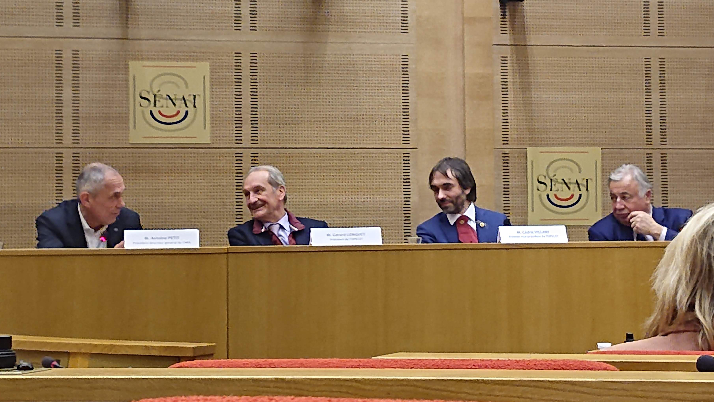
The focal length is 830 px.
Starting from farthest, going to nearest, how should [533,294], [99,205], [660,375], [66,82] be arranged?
[66,82], [99,205], [533,294], [660,375]

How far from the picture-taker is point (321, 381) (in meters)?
0.84

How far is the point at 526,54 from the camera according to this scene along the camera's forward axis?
271 inches

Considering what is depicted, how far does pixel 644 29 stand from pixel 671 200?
145 cm

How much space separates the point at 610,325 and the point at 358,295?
120cm

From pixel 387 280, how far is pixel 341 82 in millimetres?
3157

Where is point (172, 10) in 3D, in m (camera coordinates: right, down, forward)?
(-1.47, -1.52, 6.62)

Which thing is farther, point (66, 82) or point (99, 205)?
point (66, 82)

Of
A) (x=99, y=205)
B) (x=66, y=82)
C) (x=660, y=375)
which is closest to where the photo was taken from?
(x=660, y=375)

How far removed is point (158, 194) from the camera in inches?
260

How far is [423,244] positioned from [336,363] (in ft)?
9.61

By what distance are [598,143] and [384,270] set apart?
3555mm

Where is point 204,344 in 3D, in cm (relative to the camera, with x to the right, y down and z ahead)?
(-54, 51, 294)

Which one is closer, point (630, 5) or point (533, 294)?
point (533, 294)

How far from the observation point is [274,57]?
670 centimetres

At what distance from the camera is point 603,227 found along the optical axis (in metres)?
5.38

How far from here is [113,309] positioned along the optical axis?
3.85 meters

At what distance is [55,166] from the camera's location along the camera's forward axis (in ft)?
21.4

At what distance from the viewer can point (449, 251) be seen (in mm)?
3938

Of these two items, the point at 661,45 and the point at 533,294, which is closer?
the point at 533,294

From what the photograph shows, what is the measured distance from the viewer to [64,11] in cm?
655

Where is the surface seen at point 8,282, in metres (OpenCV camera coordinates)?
(-1.63, 0.38, 3.86)

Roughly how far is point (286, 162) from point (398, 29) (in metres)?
1.44
